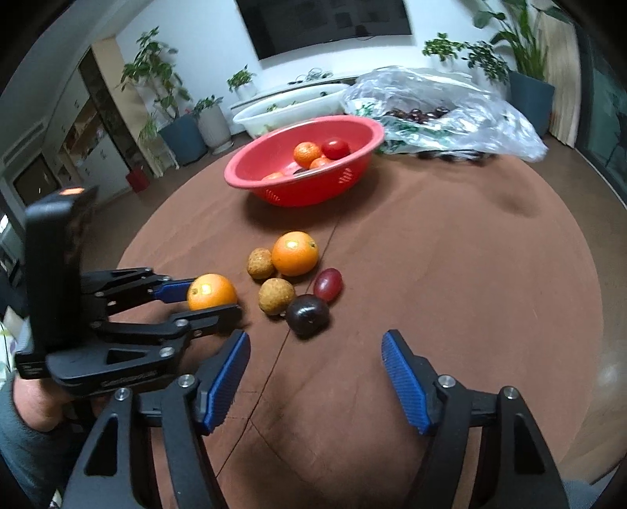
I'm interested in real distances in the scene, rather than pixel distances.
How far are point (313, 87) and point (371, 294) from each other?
509 millimetres

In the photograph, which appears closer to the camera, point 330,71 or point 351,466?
point 351,466

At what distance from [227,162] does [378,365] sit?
18.85 inches

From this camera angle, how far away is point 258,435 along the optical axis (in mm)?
125

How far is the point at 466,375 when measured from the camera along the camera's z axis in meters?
0.12

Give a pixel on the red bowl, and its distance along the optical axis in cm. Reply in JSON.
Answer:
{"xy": [274, 188], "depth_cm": 21.5}

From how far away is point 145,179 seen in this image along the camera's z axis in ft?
7.65

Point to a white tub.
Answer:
[251, 116]

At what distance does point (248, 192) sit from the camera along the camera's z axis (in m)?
0.32

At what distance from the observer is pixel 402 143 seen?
25.3 centimetres

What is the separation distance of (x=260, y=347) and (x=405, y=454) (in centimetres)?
12.3

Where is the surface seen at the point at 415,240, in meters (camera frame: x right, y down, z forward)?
(0.087, -0.027, 0.193)

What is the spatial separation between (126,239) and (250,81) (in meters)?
1.73

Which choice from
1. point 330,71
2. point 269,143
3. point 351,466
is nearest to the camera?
point 351,466

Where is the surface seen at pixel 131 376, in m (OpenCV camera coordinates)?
(-0.096, 0.055, 0.090)

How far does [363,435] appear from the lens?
0.372ft

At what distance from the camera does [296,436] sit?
0.12 m

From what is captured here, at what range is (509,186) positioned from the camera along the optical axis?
0.21m

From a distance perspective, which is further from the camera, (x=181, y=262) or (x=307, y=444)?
(x=181, y=262)
